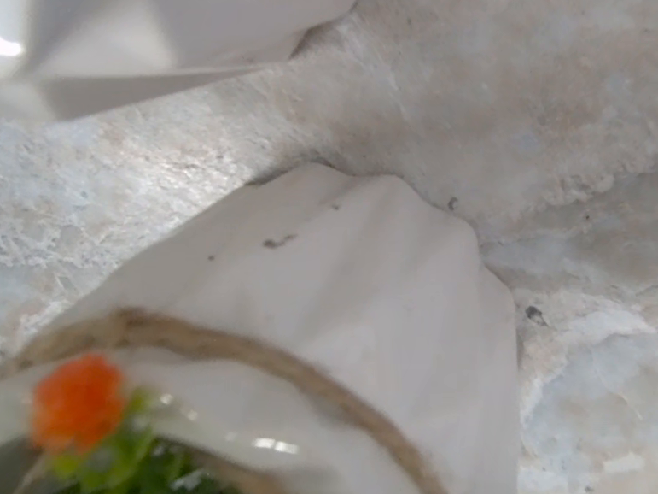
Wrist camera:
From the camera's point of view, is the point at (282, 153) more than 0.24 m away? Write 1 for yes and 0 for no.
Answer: 0
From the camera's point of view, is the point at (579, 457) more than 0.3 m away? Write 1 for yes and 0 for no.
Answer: 0
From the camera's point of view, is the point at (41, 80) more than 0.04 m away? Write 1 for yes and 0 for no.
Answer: 1
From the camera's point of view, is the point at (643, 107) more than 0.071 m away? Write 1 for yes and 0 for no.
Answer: 1
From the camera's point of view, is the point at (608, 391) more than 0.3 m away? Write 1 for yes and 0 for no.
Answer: 0
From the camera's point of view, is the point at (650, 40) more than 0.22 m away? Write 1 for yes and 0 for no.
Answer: 0
